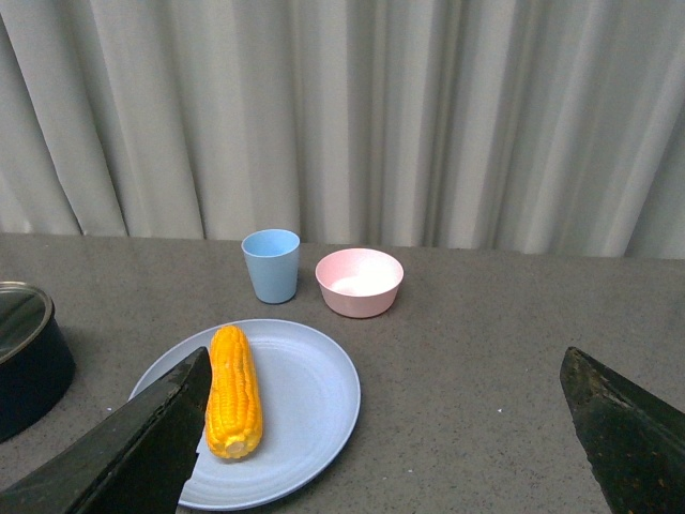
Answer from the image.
please estimate depth for the corn at (233, 391)
(in m)
Answer:
0.393
please estimate depth for pixel (503, 410)
(in m)
Answer:
0.432
please estimate depth for pixel (519, 346)
(in m)
Answer:
0.516
please estimate depth for pixel (41, 245)
(in m)
Answer:
0.751
